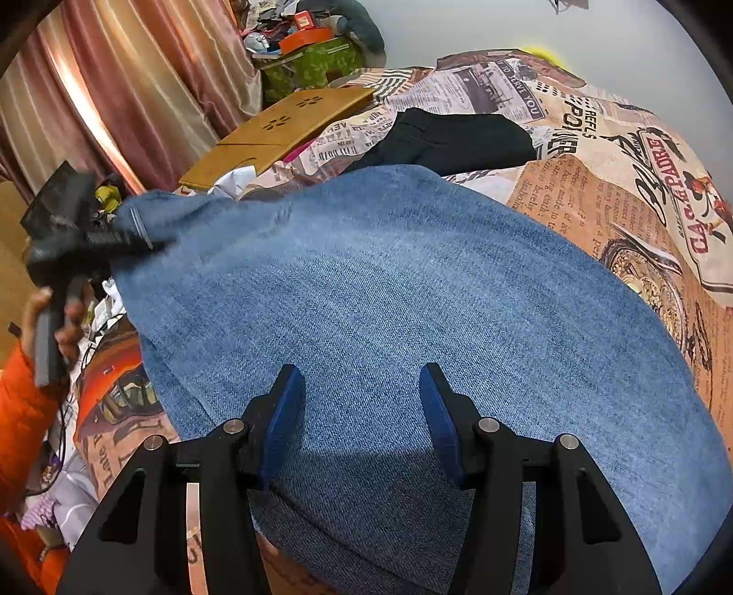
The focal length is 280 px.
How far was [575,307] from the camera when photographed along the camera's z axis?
0.120 meters

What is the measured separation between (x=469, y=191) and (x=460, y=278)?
0.285 feet

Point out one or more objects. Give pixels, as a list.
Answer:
- bed [642,220]

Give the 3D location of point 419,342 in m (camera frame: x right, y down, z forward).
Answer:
(0.027, 0.017, 0.121)

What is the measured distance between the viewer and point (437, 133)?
1.224ft

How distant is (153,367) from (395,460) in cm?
14.4

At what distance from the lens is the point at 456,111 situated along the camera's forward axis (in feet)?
1.412

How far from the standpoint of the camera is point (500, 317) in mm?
122

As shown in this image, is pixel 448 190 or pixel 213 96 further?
pixel 213 96

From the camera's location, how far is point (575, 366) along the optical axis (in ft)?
0.339

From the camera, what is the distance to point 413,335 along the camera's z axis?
4.85 inches

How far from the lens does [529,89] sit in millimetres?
359

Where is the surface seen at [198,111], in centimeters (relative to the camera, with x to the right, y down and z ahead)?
(-87.3, -105.0, 109.3)

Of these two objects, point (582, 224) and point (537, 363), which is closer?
point (537, 363)

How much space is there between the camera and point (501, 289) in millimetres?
131

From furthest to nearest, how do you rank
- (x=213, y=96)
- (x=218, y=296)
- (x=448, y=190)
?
(x=213, y=96), (x=448, y=190), (x=218, y=296)

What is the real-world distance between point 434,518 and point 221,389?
107 millimetres
